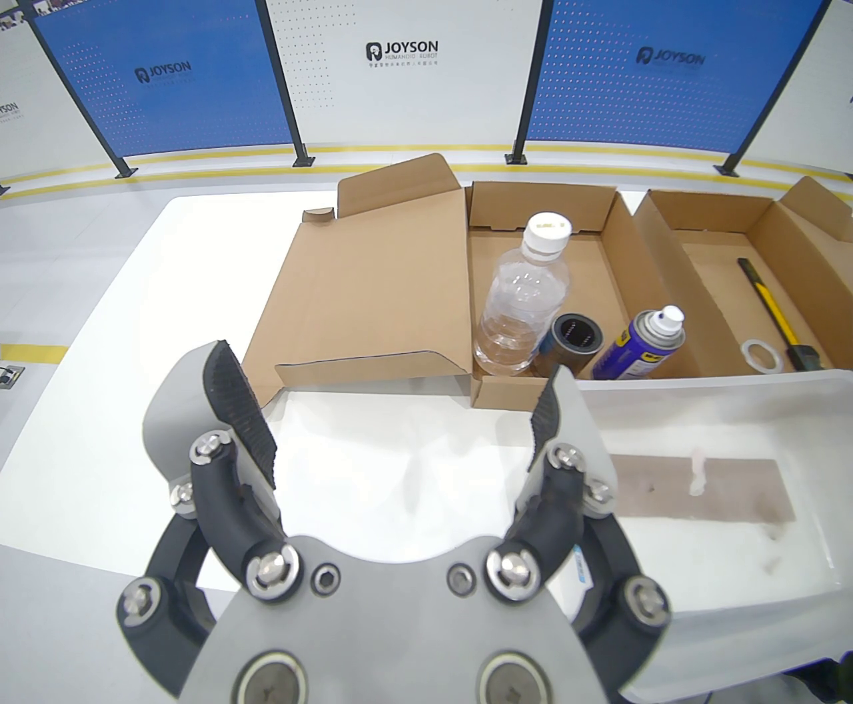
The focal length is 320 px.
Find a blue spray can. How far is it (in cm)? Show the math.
Location: (640, 344)
Edge pixels: (623, 331), (658, 366)
Size in pixels = √((658 - 623)² + (366 - 331)²) = 49 px
True size ≈ 4.5 cm
Depth = focal length · true size / size in pixels = 320 · 4.5 / 49 = 29.4 cm
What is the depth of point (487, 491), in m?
0.304
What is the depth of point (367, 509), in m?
0.300
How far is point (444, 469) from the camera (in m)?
0.317
